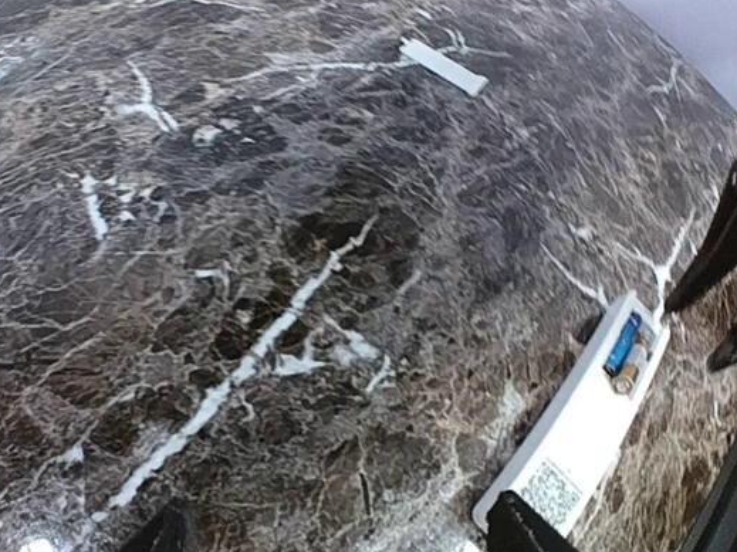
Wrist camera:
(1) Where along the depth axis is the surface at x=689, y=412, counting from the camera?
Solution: From the viewpoint of this photo, the surface at x=689, y=412 is 23.7 centimeters away.
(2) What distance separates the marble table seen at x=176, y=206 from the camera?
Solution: In this image, the depth of the marble table seen at x=176, y=206 is roughly 21.3 centimeters.
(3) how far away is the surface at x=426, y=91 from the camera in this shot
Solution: The camera is separated from the surface at x=426, y=91 by 30.1 centimeters.
